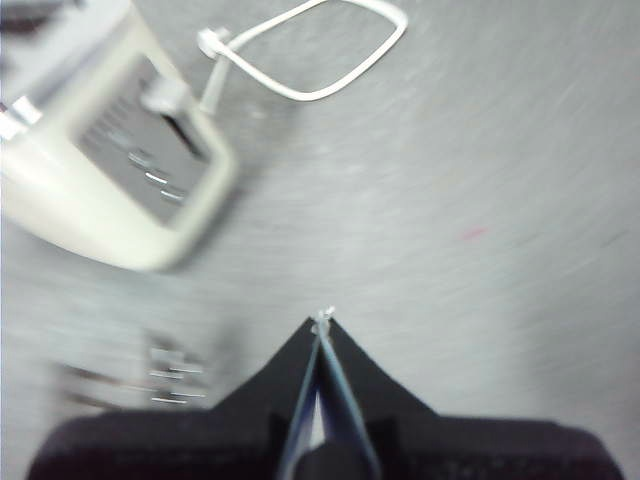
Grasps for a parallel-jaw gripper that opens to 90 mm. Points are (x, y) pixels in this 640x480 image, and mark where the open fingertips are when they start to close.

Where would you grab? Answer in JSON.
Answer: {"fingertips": [[241, 79], [260, 65]]}

